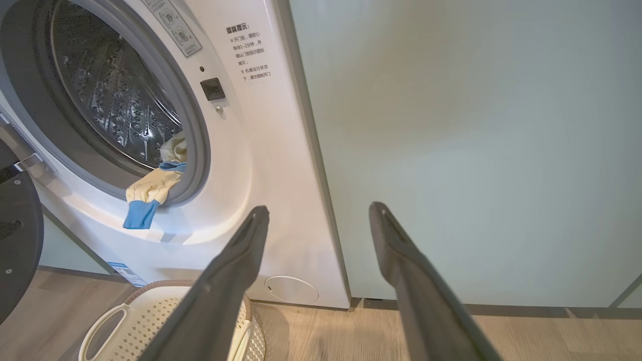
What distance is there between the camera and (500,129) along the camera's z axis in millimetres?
229

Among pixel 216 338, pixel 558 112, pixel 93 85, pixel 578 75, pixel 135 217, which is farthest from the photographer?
pixel 93 85

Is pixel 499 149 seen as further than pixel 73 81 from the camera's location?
No

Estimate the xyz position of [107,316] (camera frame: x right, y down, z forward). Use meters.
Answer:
(-0.413, 0.257, 0.448)

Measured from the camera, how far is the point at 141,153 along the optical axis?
502mm

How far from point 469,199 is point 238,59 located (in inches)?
11.51

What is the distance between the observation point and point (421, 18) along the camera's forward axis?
18.6 cm

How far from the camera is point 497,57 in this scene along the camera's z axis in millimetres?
193

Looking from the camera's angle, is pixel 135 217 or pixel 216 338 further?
pixel 135 217

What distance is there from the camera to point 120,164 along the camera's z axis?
1.518 feet

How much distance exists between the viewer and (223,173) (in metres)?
0.352

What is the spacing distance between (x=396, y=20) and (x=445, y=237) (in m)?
0.271

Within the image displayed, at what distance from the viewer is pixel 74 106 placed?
0.414m

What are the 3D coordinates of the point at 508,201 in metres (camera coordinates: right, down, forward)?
(0.216, 0.022, 0.278)

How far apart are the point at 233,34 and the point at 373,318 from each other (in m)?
0.550

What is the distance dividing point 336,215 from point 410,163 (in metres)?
0.122

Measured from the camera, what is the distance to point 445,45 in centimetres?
19.5

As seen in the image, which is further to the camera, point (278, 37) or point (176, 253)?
point (176, 253)

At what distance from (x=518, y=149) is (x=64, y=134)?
0.660 m

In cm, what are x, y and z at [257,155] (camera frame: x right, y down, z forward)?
(-7.9, -3.3, 29.6)

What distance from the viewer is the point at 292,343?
1.659 ft

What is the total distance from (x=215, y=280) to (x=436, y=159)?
0.250 metres

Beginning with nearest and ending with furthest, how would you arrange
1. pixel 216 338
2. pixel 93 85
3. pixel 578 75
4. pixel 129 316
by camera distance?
pixel 216 338
pixel 578 75
pixel 93 85
pixel 129 316
